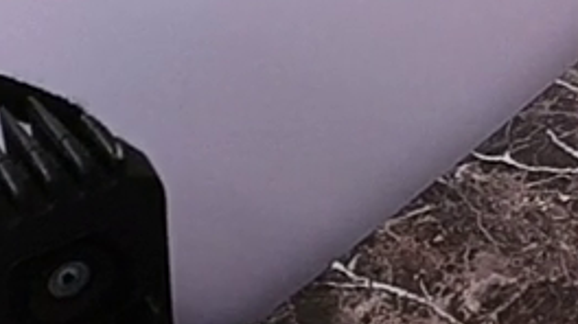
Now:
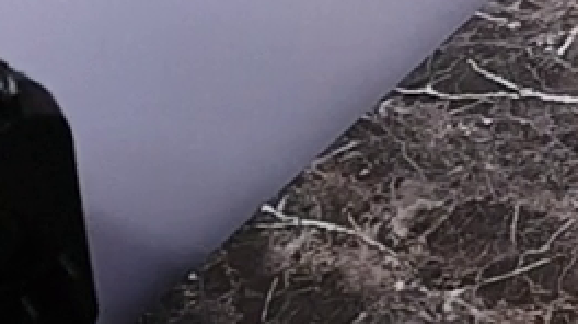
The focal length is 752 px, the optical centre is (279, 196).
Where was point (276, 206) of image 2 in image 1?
[347, 265]
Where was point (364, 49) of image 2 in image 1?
[443, 109]
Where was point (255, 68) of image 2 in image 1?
[335, 124]
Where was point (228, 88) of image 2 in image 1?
[307, 142]
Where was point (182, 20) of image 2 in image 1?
[267, 72]
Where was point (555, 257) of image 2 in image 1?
out of view
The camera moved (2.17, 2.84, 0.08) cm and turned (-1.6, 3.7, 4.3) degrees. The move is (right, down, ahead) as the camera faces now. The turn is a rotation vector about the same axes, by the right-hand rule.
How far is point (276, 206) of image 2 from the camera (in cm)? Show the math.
Match in image 1: (347, 265)
Lens distortion: small
Corrected for the turn = (347, 265) rotated by (1.6, -3.7, -4.3) degrees = (302, 240)
Shift in y = 240 - 206 = 34 px
Pixels from centre = 240 - 196 = 44 px
Depth = (focal length · move down - pixels from centre · move ahead) / shift = (752 · 2.84 - 44 · 0.08) / 34 = (2135.68 - 3.52) / 34 = 2132.16 / 34 = 62.7 cm
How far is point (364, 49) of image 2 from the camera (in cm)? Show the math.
Match in image 1: (443, 109)
Lens distortion: small
Corrected for the turn = (443, 109) rotated by (1.6, -3.7, -4.3) degrees = (386, 79)
Shift in y = 79 - 49 = 30 px
Pixels from centre = 79 - 196 = -117 px
Depth = (focal length · move down - pixels from centre · move ahead) / shift = (752 · 2.84 - (-117) · 0.08) / 30 = (2135.68 - (-9.36)) / 30 = 2145.04 / 30 = 71.5 cm
